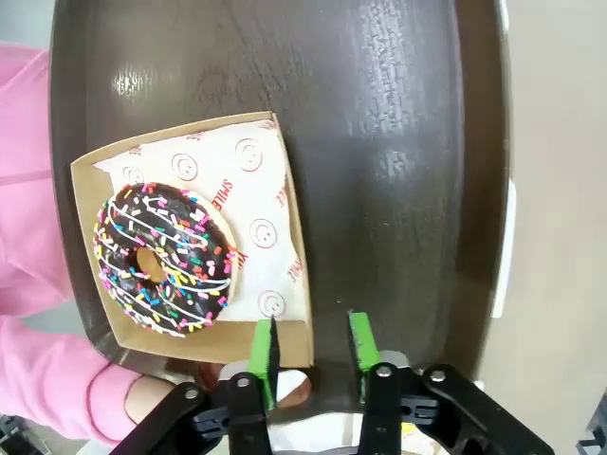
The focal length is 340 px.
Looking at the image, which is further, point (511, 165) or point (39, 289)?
point (39, 289)

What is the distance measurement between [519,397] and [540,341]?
0.320 feet

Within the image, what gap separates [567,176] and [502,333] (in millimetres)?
207

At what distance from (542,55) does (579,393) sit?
47.6 cm

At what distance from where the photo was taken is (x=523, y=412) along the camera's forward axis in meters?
0.386

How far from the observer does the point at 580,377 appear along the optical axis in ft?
1.149

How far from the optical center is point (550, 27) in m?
0.263

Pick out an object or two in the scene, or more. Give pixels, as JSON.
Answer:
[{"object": "tray", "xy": [398, 142]}, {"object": "box", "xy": [266, 218]}, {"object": "sprinkled donut", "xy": [166, 261]}]

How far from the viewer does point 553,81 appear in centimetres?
28.2

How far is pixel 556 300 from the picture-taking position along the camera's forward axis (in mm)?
340

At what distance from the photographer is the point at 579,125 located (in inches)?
11.21

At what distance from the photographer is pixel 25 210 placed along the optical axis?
0.311 meters

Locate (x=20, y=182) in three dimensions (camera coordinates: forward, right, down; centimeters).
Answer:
(30.2, -33.1, -5.8)

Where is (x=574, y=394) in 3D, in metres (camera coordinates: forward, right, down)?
(0.358, 0.412, 0.247)

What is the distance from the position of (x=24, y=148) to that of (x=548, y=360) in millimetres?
720

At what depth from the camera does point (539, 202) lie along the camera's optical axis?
12.64 inches

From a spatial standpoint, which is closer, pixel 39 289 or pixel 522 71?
pixel 522 71

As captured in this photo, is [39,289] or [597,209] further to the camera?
[39,289]
